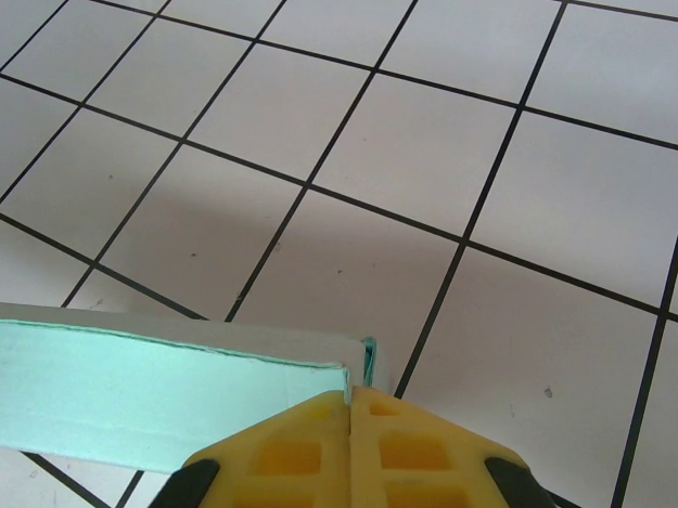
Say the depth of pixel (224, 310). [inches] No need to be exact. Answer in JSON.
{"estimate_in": 9}
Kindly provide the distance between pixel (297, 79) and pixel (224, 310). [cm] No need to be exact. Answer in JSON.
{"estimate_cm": 17}
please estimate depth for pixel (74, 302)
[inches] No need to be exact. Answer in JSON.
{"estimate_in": 10}
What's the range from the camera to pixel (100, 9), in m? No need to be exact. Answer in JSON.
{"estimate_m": 0.37}
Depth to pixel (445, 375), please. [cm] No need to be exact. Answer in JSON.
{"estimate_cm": 21}
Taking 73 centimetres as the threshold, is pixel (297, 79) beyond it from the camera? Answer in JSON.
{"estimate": false}
